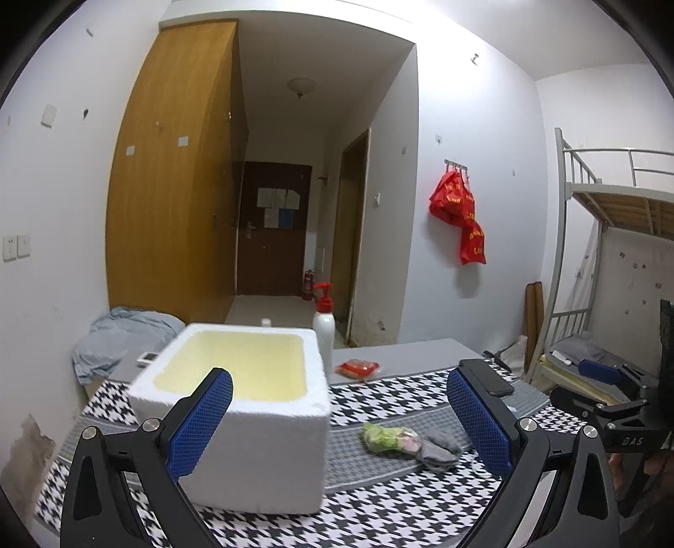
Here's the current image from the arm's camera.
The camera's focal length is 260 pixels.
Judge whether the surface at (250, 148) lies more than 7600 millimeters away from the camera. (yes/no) No.
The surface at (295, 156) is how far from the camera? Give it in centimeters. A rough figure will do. 358 centimeters.
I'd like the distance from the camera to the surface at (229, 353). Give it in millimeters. 315 millimeters.
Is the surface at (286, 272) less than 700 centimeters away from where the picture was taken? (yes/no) Yes.
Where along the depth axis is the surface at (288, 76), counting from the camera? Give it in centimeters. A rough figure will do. 183 centimeters.
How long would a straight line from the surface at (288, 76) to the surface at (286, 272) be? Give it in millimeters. 2815 millimeters.
